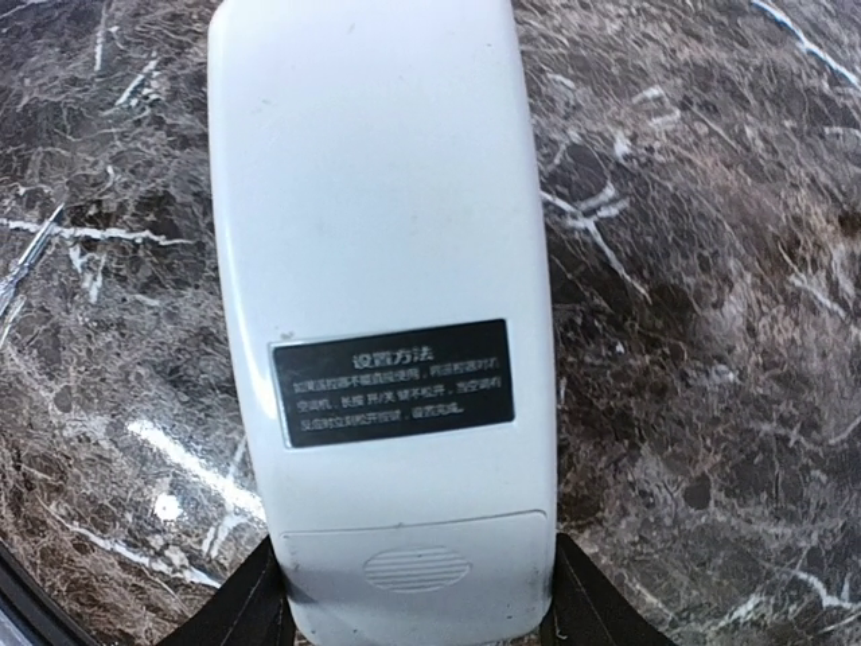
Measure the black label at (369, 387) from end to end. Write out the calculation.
Real size ≈ 3.6 cm
Opposite edges: (282, 398), (509, 371)
Size in pixels = sqrt((509 - 282)^2 + (398 - 371)^2) = 229 px
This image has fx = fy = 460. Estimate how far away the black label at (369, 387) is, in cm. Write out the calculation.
Depth = focal length * real size / size in pixels = 460 * 3.6 / 229 = 7.2 cm
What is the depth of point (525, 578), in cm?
7.5
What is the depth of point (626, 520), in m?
0.176
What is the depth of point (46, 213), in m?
0.226
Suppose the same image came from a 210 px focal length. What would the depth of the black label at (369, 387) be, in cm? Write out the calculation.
Depth = focal length * real size / size in pixels = 210 * 3.6 / 229 = 3.3 cm
